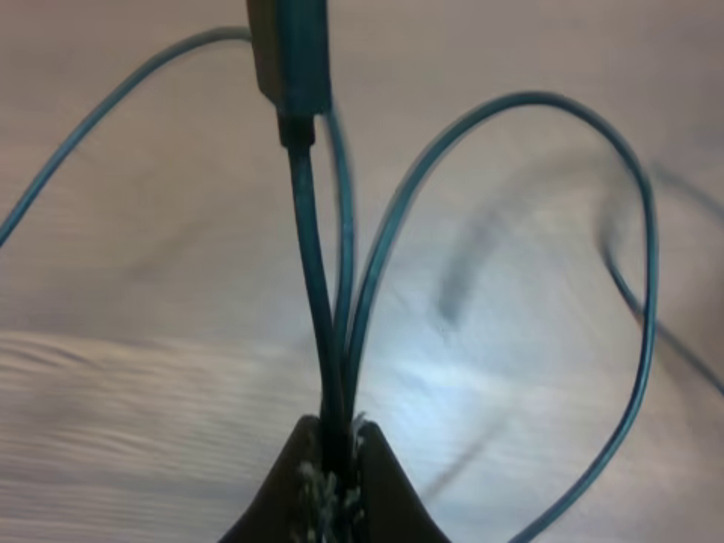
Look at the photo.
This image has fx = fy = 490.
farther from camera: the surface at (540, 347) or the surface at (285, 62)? surface at (540, 347)
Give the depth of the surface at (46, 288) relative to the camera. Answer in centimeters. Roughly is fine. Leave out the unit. 28
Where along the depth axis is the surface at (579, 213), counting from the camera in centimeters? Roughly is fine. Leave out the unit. 31
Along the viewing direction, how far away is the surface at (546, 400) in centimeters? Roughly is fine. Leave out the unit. 28
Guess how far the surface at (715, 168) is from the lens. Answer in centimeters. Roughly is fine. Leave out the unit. 32
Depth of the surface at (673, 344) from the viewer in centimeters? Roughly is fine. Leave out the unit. 29
